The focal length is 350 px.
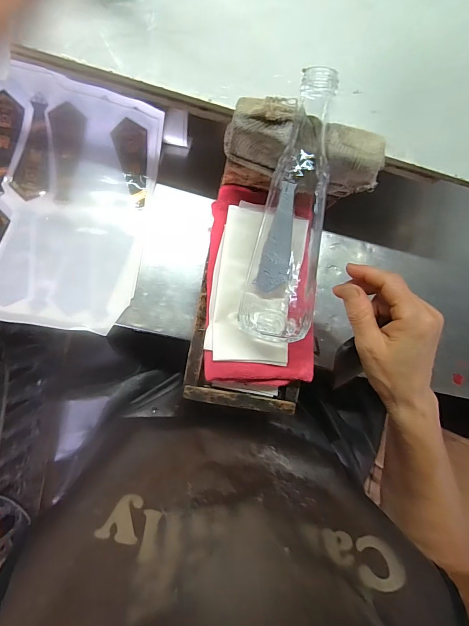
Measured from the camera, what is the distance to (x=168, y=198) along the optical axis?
0.405 m

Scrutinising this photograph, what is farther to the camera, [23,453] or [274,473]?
[23,453]

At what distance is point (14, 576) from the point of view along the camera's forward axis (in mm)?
172

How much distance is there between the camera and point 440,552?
32.9 cm

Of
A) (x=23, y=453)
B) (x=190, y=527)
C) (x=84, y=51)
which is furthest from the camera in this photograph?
(x=23, y=453)

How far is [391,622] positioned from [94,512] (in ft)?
0.615

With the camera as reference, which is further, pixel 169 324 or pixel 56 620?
pixel 169 324

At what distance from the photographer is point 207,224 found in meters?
0.408

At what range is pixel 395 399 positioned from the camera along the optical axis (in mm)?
302

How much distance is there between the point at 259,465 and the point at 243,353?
4.04 inches

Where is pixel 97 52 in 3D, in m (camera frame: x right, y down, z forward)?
(-0.110, -0.209, 0.284)

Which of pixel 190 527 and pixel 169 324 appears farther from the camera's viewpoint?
pixel 169 324

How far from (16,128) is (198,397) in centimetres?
34.3

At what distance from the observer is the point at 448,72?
0.316 m

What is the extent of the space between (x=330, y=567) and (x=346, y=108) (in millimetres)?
354

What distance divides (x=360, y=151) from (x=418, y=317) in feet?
0.458

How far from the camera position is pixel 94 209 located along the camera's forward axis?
385 mm

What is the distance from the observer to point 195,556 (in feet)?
0.664

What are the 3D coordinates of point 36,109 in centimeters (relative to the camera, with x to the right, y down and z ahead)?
(-20.9, -21.5, 37.4)

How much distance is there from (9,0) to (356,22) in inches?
10.73

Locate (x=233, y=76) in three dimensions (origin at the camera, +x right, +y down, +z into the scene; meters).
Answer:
(-0.001, -0.204, 0.306)

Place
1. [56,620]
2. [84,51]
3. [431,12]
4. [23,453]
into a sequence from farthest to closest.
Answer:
1. [23,453]
2. [431,12]
3. [84,51]
4. [56,620]

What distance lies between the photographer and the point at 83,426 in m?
0.479
